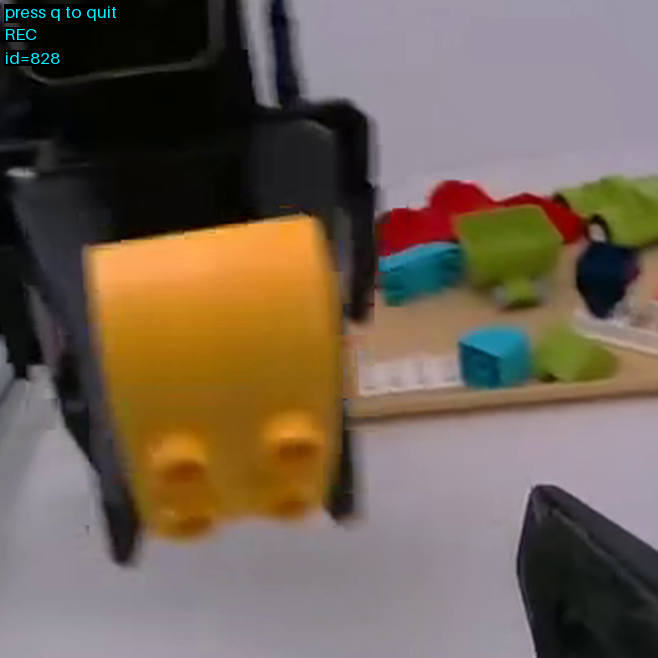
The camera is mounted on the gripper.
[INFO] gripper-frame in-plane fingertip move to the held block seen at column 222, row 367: 0.0 inches left / 0.6 inches up
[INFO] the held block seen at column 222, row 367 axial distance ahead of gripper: 0.6 inches
